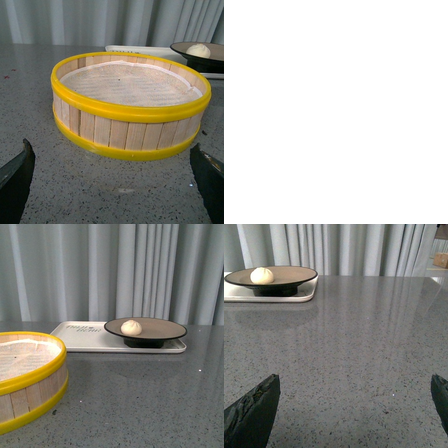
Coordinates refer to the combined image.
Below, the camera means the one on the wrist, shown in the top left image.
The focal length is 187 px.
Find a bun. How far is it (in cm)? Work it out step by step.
Location: (198, 49)
Opposite edges: (189, 47), (210, 52)
Size in pixels = sqrt((210 - 189)^2 + (52 - 47)^2) = 22 px
Real size ≈ 5.2 cm
Depth = focal length * real size / size in pixels = 187 * 5.2 / 22 = 44.2 cm
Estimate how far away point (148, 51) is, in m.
0.67
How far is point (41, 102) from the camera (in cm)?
31.5
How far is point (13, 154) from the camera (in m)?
0.21
